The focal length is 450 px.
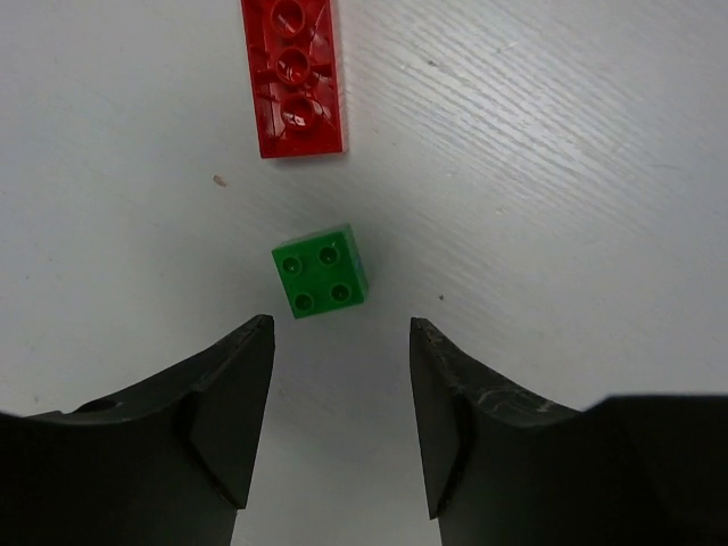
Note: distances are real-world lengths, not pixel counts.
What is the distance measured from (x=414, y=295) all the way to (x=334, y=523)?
0.451 ft

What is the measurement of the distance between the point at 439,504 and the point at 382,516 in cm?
16.2

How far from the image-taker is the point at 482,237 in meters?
0.191

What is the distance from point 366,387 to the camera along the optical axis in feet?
0.711

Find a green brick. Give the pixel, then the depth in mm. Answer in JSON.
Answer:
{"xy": [321, 271], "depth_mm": 179}

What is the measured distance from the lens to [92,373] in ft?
0.770

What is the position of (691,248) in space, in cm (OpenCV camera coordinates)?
(13.8, -1.2, 18.2)

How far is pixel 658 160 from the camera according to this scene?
0.175 m

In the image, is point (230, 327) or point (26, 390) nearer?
point (230, 327)

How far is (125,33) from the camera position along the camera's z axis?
7.35 inches

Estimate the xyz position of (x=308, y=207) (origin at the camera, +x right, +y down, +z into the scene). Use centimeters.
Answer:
(-2.0, -3.1, 19.7)

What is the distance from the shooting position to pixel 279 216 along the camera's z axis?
199 millimetres

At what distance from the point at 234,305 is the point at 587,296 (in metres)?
0.160

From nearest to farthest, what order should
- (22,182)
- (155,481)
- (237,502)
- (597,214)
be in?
1. (155,481)
2. (237,502)
3. (597,214)
4. (22,182)

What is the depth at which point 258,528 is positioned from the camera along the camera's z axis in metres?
0.249

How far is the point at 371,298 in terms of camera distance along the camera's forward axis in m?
0.204

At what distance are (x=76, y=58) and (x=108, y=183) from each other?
5.4cm

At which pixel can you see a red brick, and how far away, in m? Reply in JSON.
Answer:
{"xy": [294, 77], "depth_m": 0.168}

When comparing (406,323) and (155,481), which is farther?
(406,323)
